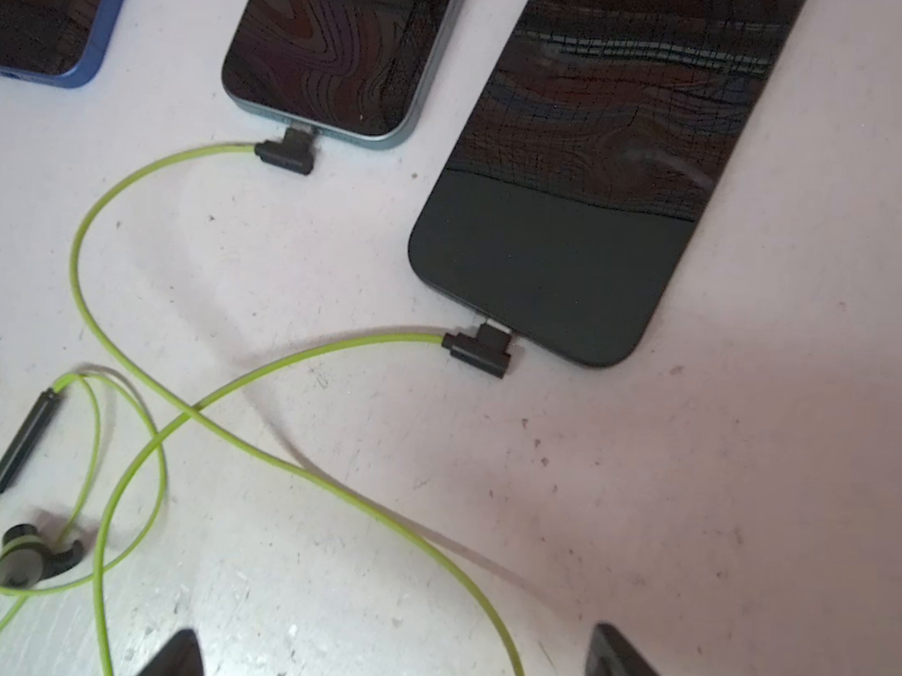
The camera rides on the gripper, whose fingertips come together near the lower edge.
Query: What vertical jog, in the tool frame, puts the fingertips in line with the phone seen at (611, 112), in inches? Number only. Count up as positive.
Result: 2.8
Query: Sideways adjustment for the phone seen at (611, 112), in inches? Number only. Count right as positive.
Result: 2.4
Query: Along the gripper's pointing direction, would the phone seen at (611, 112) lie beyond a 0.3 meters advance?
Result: No.
